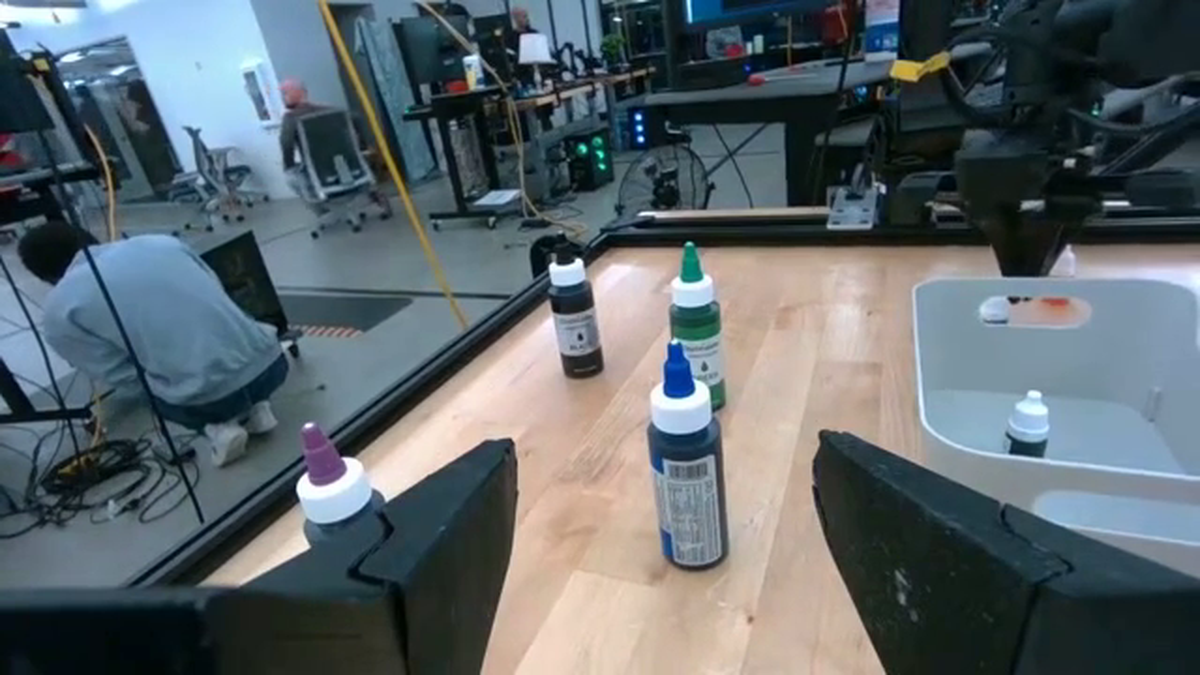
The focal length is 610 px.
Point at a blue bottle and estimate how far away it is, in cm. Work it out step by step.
Location: (685, 430)
Edge pixels: (650, 460), (721, 451)
Apparent span = √((721 - 650)² + (460 - 451)²) = 72 px
True span ≈ 3.3 cm
Depth = focal length · true span / apparent span = 610 · 3.3 / 72 = 28.0 cm
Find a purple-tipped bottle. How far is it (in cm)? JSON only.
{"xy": [340, 499], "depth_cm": 25.1}
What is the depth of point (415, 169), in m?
4.698
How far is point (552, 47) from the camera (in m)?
4.056
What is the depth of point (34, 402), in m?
2.329
